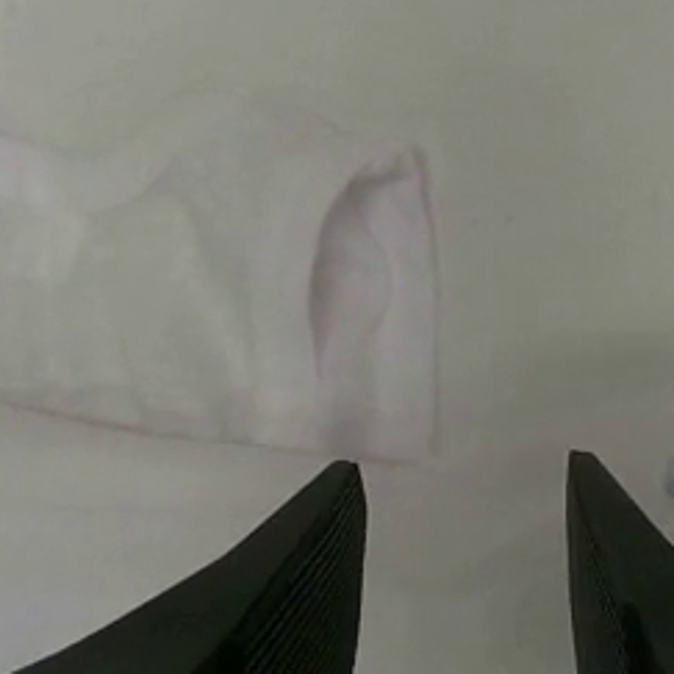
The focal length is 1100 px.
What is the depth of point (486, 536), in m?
0.232
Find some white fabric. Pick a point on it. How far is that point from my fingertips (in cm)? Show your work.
Where the fingertips would meet: at (461, 484), depth ≈ 14.9 cm
White fabric: at (220, 278), depth ≈ 25.5 cm
Forward = object depth - fingertip depth = 25.5 - 14.9 = 10.6 cm
Right of the fingertips ≈ -6.0 cm
Down from the fingertips ≈ -3.4 cm
Distance = sqrt(forward^2 + right^2 + down^2) = sqrt(10.6^2 + (-6.0)^2 + (-3.4)^2) = 12.6 cm
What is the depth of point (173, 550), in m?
0.261
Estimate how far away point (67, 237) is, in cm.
27.1
